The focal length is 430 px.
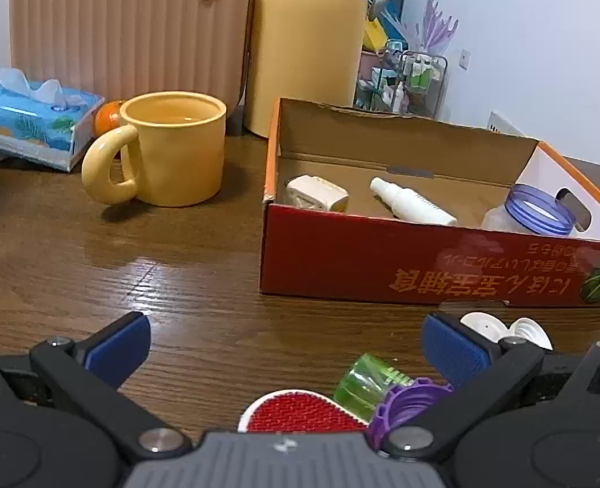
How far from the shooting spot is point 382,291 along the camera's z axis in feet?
0.942

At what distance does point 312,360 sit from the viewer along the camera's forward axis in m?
0.249

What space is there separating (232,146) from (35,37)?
28.6cm

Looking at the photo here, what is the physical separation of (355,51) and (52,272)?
410 mm

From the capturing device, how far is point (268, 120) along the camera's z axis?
0.494 m

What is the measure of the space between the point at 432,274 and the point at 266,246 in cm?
11.3

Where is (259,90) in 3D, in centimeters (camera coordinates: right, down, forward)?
(-4.8, -18.2, 48.5)

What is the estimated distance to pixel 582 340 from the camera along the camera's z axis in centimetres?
28.2

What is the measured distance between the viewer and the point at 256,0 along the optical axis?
0.435 meters

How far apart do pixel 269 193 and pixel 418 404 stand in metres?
0.146

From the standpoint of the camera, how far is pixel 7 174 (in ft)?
1.200

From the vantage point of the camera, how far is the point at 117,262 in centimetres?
29.1

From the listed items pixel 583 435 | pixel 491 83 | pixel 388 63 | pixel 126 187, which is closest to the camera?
pixel 583 435

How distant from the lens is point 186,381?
22.2 cm

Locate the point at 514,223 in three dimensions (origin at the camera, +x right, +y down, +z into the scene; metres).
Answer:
(0.179, -0.015, 0.326)

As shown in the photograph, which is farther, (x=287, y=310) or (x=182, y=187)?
(x=182, y=187)

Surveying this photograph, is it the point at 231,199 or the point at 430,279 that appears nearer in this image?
the point at 430,279

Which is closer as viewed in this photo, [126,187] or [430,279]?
[430,279]

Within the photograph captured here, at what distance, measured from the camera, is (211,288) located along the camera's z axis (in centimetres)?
28.7

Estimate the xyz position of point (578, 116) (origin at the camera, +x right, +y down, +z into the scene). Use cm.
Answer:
(81.0, -34.8, 100.7)

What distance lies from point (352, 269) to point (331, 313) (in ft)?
0.110

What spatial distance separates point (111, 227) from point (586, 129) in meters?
1.204

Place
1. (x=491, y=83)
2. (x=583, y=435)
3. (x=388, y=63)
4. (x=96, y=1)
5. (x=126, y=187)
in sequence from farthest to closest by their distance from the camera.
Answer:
(x=388, y=63) > (x=491, y=83) > (x=96, y=1) > (x=126, y=187) > (x=583, y=435)
